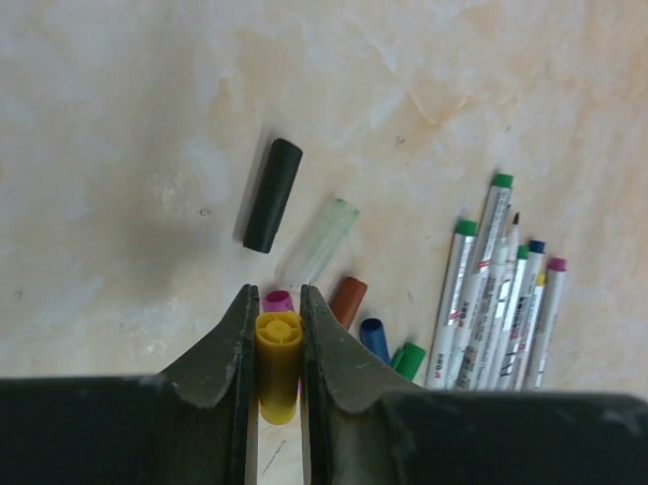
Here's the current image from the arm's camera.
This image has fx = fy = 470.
**Where in the image can you see a yellow cap?**
[278, 366]

**From where this photo was taken, how far away is the spot at [468, 230]?**
254 mm

